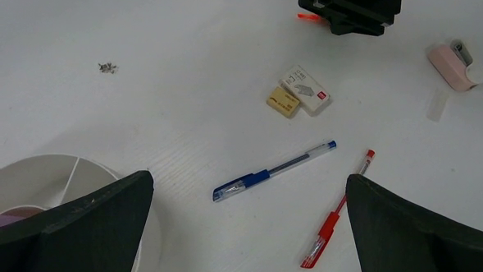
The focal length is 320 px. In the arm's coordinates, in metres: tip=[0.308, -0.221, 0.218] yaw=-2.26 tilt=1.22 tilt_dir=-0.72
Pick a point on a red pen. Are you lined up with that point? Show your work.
Red pen: at (338, 209)
Spot straight below the gripper: (240, 220)
Offset right in the picture: about 0.103 m
Offset up in the picture: about 0.010 m
Picture right, in the arm's axes = (cos(yaw), sin(yaw)) = (cos(-2.26), sin(-2.26)) = (-0.636, -0.772)
Picture up, in the arm's axes = (-sin(yaw), cos(yaw)) = (0.772, -0.636)
Move = offset right * picture right + offset up * picture up = 0.103 * (-0.636, -0.772) + 0.010 * (0.772, -0.636) = (-0.058, -0.086) m
Goal = tip + move = (0.308, -0.221) + (-0.058, -0.086) = (0.250, -0.307) m
Length of the move = sqrt((-0.058)^2 + (-0.086)^2) = 0.104 m
Lined up (within 0.02 m)? 0.104 >= 0.02, so no
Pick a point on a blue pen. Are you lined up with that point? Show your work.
Blue pen: at (275, 171)
Spot straight below the gripper: (240, 220)
Offset right in the picture: about 0.036 m
Offset up in the picture: about 0.051 m
Picture right, in the arm's axes = (cos(yaw), sin(yaw)) = (cos(-2.26), sin(-2.26)) = (-0.636, -0.772)
Picture up, in the arm's axes = (-sin(yaw), cos(yaw)) = (0.772, -0.636)
Move = offset right * picture right + offset up * picture up = 0.036 * (-0.636, -0.772) + 0.051 * (0.772, -0.636) = (0.016, -0.060) m
Goal = tip + move = (0.308, -0.221) + (0.016, -0.060) = (0.324, -0.281) m
Length of the move = sqrt(0.016^2 + (-0.060)^2) = 0.062 m
Lined up (within 0.02 m)? 0.062 >= 0.02, so no
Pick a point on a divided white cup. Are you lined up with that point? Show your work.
Divided white cup: at (57, 159)
Spot straight below the gripper: (240, 220)
Offset right in the picture: about -0.150 m
Offset up in the picture: about 0.038 m
Picture right, in the arm's axes = (cos(yaw), sin(yaw)) = (cos(-2.26), sin(-2.26)) = (-0.636, -0.772)
Picture up, in the arm's axes = (-sin(yaw), cos(yaw)) = (0.772, -0.636)
Move = offset right * picture right + offset up * picture up = -0.150 * (-0.636, -0.772) + 0.038 * (0.772, -0.636) = (0.125, 0.092) m
Goal = tip + move = (0.308, -0.221) + (0.125, 0.092) = (0.433, -0.129) m
Length of the move = sqrt(0.125^2 + 0.092^2) = 0.155 m
Lined up (within 0.02 m)? 0.155 >= 0.02, so no
